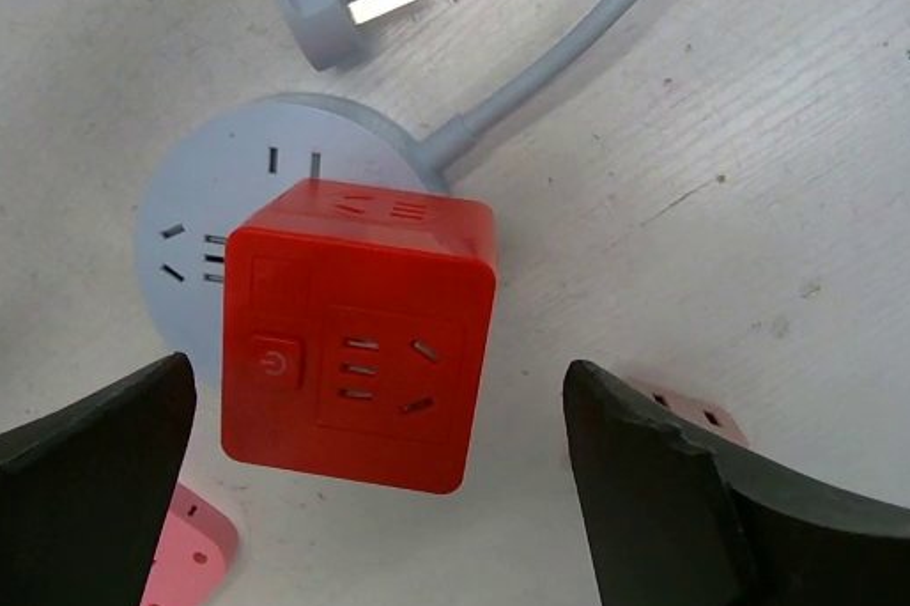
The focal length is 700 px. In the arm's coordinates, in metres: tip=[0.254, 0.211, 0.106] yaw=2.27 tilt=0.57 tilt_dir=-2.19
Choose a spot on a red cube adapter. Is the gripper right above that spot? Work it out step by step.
Red cube adapter: at (358, 286)
Going straight down, the gripper lands at: (382, 369)
Error right in the image ≈ -0.006 m
Error up in the image ≈ 0.019 m
Image right, in the arm's axes = (cos(yaw), sin(yaw)) = (cos(2.27), sin(2.27)) = (-0.644, 0.765)
Image up, in the arm's axes = (-sin(yaw), cos(yaw)) = (-0.765, -0.644)
Move = error right × image right + error up × image up = -0.006 × (-0.644, 0.765) + 0.019 × (-0.765, -0.644) = (-0.011, -0.017) m
Target = tip + move = (0.254, 0.211) + (-0.011, -0.017) = (0.243, 0.194) m
Distance to move = √((-0.011)² + (-0.017)²) = 0.02025 m
Lined up (within 0.02 m)? 0.02025 ≥ 0.02, so no
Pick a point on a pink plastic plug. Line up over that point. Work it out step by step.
Pink plastic plug: at (197, 548)
Going straight down, the gripper lands at: (382, 369)
Error right in the image ≈ -0.089 m
Error up in the image ≈ -0.116 m
Image right, in the arm's axes = (cos(yaw), sin(yaw)) = (cos(2.27), sin(2.27)) = (-0.644, 0.765)
Image up, in the arm's axes = (-sin(yaw), cos(yaw)) = (-0.765, -0.644)
Move = error right × image right + error up × image up = -0.089 × (-0.644, 0.765) + (-0.116) × (-0.765, -0.644) = (0.146, 0.007) m
Target = tip + move = (0.254, 0.211) + (0.146, 0.007) = (0.400, 0.218) m
Distance to move = √(0.146² + 0.007²) = 0.146 m
Already lined up (within 0.02 m)? 0.146 ≥ 0.02, so no
